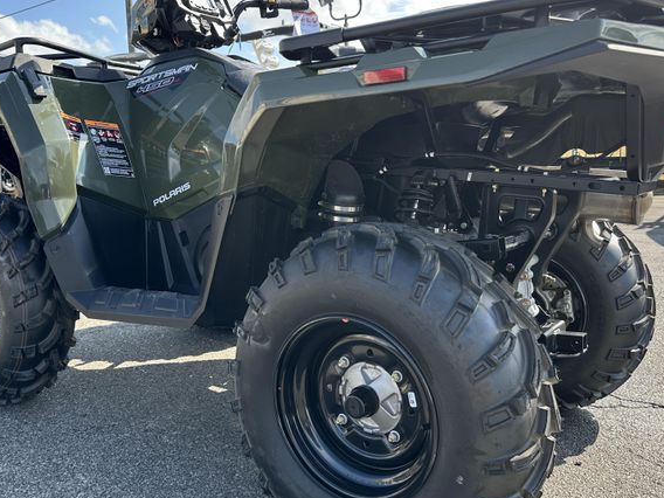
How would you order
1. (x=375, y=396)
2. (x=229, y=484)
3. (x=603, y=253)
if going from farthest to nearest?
(x=603, y=253)
(x=229, y=484)
(x=375, y=396)

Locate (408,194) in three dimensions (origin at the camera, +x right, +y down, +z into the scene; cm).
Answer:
(30, -22, 258)

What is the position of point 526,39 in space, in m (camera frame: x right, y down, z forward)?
(0.52, -0.56, 1.74)

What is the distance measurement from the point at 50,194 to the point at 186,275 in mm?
765

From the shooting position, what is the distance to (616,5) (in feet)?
6.37

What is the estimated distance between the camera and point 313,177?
2.76 metres

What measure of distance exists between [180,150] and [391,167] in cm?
110

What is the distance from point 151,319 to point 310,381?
95 centimetres

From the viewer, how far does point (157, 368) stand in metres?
3.95

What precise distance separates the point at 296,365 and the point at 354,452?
364mm

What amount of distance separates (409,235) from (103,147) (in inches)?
78.2

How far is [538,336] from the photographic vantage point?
6.41 ft

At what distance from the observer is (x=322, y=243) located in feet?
6.91

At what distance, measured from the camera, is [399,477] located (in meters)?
2.10

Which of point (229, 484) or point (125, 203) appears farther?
point (125, 203)

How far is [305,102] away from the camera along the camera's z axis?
214 cm

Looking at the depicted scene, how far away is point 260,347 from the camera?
2178 millimetres

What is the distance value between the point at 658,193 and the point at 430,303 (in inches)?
596

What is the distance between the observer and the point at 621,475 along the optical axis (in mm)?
2753

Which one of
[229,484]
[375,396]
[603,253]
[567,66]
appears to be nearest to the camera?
[567,66]

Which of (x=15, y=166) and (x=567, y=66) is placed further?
(x=15, y=166)

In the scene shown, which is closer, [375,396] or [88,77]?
[375,396]

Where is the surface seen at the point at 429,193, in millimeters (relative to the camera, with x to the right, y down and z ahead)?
(388, -222, 2587)
